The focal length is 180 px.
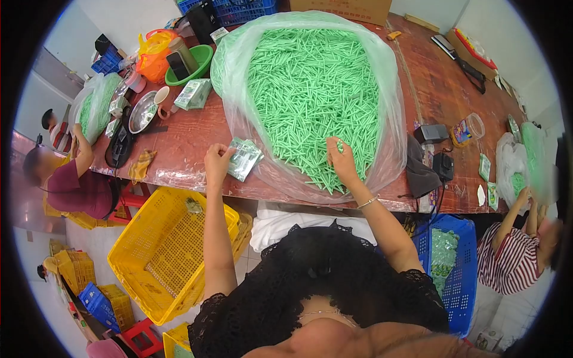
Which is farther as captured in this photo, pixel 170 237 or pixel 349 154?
pixel 170 237

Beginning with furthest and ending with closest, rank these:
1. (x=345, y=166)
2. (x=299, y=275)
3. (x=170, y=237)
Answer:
(x=170, y=237), (x=345, y=166), (x=299, y=275)

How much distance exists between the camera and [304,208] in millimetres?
640

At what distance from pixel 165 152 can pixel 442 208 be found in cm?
100.8

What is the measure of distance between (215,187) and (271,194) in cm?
15.3

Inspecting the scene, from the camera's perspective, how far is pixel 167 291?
66.8 cm

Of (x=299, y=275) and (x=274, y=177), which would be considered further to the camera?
(x=274, y=177)

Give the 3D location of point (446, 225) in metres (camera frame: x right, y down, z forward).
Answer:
(0.771, 0.226, 0.642)

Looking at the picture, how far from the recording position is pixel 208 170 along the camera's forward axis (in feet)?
1.442

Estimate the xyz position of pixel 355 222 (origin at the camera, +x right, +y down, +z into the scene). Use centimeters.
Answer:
(21.7, 14.3, 57.3)

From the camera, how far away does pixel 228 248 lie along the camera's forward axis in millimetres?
414

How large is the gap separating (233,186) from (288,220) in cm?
20.7

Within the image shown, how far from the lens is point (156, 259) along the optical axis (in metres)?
0.753

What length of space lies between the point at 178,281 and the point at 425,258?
45.34 inches

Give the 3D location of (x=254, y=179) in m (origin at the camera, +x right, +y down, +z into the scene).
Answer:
(-0.102, -0.001, 0.513)

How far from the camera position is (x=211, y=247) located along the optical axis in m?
0.384

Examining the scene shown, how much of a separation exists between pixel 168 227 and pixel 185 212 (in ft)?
0.456

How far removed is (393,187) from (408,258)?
23.6 cm

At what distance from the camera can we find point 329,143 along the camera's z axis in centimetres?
41.4

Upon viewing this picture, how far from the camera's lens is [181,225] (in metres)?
0.886

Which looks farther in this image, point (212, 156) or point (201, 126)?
point (201, 126)

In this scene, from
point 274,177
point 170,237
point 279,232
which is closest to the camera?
point 274,177

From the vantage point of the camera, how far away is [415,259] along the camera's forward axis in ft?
0.975
